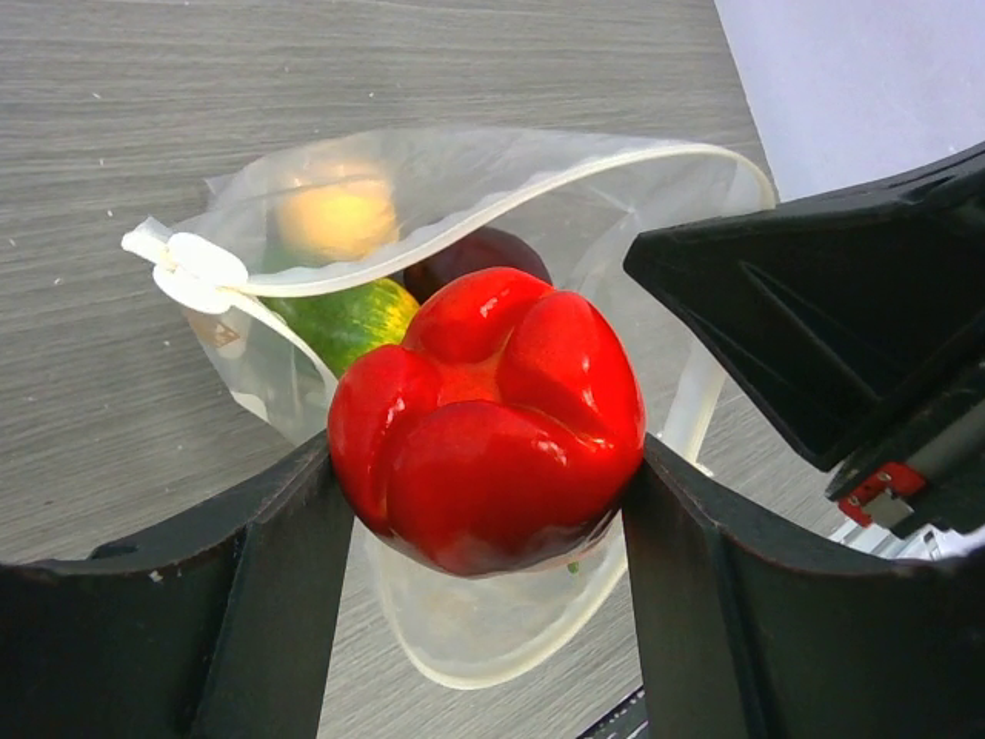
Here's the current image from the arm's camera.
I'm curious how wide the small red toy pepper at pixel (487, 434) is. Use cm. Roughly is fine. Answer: about 6 centimetres
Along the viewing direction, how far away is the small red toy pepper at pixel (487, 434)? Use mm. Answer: about 106 millimetres
